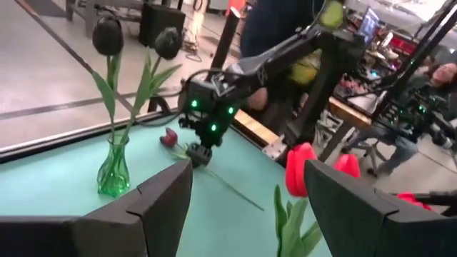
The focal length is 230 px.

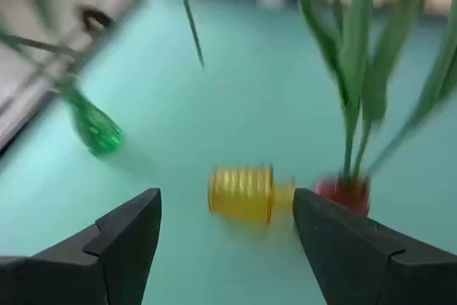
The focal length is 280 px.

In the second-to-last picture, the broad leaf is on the left.
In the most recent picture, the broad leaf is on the right.
